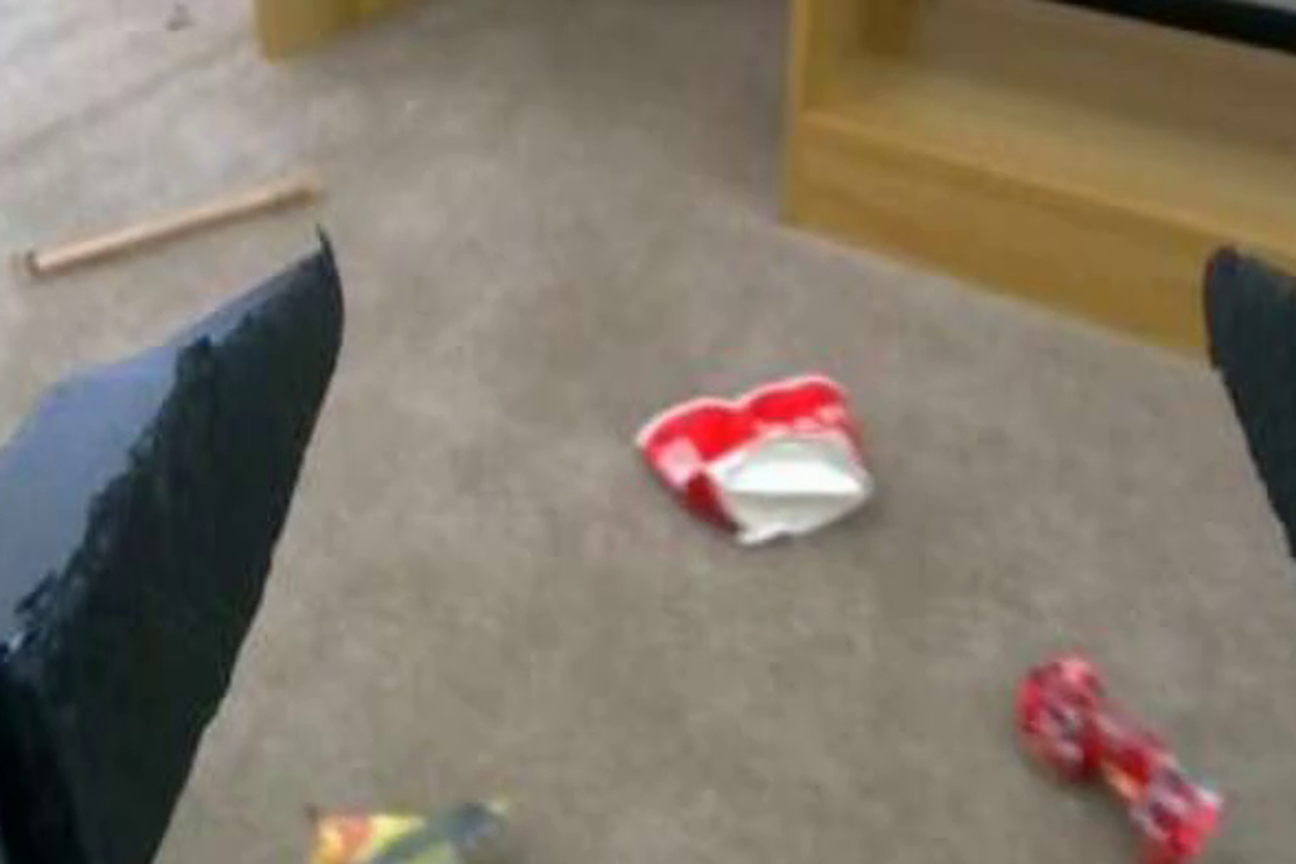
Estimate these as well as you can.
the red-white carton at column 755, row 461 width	13 centimetres.
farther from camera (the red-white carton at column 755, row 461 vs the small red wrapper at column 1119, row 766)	The red-white carton.
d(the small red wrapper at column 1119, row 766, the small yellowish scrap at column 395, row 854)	37 centimetres.
